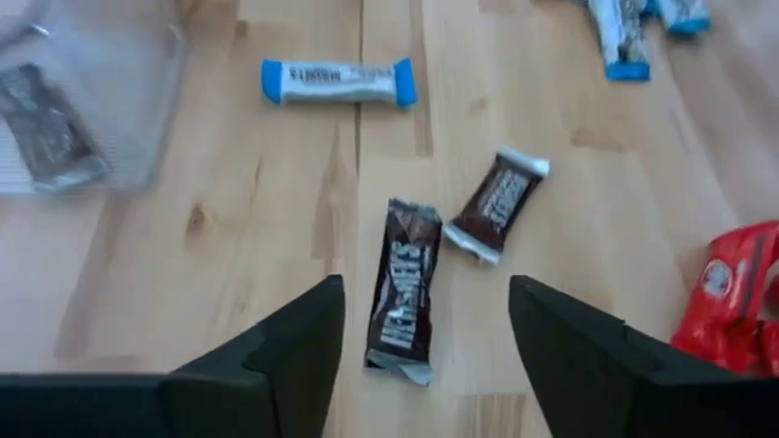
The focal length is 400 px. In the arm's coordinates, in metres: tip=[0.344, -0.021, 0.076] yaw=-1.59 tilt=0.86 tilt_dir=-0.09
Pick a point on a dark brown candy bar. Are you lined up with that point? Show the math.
Dark brown candy bar: at (398, 326)
Spot straight below the gripper: (404, 345)
Error right in the image ≈ -0.002 m
Error up in the image ≈ 0.008 m
Image right, in the arm's axes = (cos(yaw), sin(yaw)) = (cos(-1.59), sin(-1.59)) = (-0.019, -1.000)
Image up, in the arm's axes = (-sin(yaw), cos(yaw)) = (1.000, -0.019)
Move = error right × image right + error up × image up = -0.002 × (-0.019, -1.000) + 0.008 × (1.000, -0.019) = (0.008, 0.002) m
Target = tip + move = (0.344, -0.021) + (0.008, 0.002) = (0.352, -0.019) m
Length of the move = √(0.008² + 0.002²) = 0.008 m
Lined up (within 0.02 m)? 0.008 < 0.02, so yes
